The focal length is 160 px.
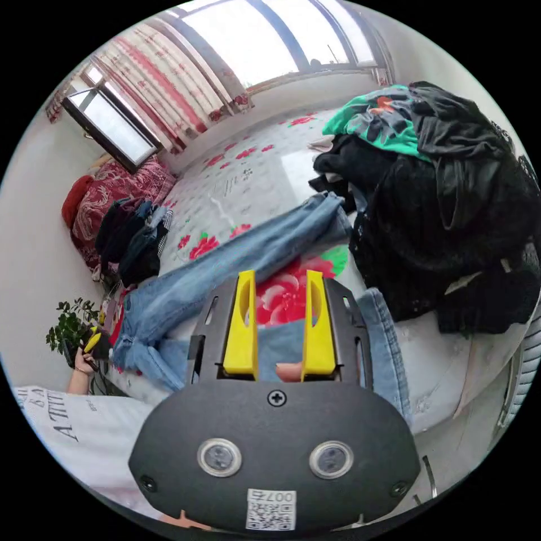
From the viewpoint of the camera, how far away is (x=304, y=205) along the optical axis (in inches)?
15.97

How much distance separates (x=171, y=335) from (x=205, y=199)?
66.0 cm

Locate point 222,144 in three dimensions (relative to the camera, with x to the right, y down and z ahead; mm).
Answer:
(-485, -1266, 1178)

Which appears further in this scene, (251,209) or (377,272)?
(251,209)

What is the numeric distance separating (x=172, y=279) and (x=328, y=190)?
1.969 ft

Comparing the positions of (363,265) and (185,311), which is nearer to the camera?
(363,265)

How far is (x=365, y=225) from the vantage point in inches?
10.96

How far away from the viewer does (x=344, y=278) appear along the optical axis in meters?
0.29

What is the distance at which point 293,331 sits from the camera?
0.28m

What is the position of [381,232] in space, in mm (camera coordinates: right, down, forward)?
(198, -79, 243)

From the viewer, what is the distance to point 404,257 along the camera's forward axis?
199mm

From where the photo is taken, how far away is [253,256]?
38.0 cm

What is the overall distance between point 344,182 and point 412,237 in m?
0.29

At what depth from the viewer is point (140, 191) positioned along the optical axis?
3.009ft

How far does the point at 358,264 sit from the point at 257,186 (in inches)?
19.30

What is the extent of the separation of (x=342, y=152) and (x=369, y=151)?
11.1cm

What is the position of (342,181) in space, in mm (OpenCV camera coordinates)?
(209, -282, 400)

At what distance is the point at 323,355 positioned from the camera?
0.06 m

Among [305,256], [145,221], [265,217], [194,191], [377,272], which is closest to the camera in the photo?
[377,272]

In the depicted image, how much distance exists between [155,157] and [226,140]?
75.6 cm

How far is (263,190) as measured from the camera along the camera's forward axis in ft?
1.77

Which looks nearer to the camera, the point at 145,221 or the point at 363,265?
the point at 363,265

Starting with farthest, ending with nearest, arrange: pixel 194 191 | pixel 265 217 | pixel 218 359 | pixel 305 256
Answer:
1. pixel 194 191
2. pixel 265 217
3. pixel 305 256
4. pixel 218 359
